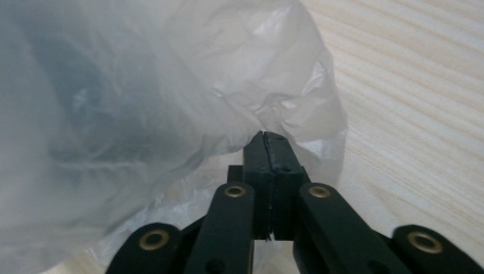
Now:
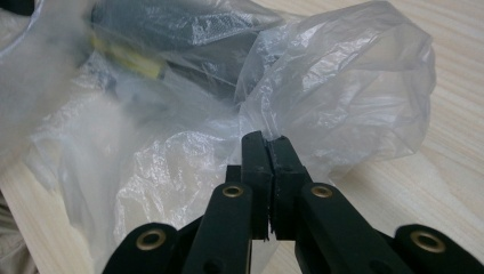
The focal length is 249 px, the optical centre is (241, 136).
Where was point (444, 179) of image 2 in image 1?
hidden
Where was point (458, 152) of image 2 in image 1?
[426, 197]
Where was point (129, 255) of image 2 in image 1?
on the gripper
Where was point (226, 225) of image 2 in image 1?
on the gripper
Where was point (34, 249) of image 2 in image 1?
out of view
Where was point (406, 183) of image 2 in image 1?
hidden
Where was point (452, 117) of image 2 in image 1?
[417, 146]
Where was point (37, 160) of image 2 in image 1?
out of view
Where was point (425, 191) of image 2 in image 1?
hidden
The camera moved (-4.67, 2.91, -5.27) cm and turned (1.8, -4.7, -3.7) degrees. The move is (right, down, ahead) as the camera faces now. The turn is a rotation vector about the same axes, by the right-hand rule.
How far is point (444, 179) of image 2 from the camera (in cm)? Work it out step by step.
Match in image 1: hidden, so can't triangulate
Depth by eye ≈ 16.0 cm
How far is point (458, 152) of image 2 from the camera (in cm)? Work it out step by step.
Match in image 1: (426, 197)
Lens distortion: small
With the camera's turn undone = (426, 197) rotated by (-1.8, 4.7, 3.7) degrees = (457, 223)
Parallax in y = 223 - 152 = 71 px
Pixels from centre = 223 - 136 = 87 px
Depth = (focal length × move down - pixels from centre × move ahead) / parallax = (249 × 2.91 - 87 × (-5.27)) / 71 = (724.59 - (-458.49)) / 71 = 1183.08 / 71 = 16.7 cm
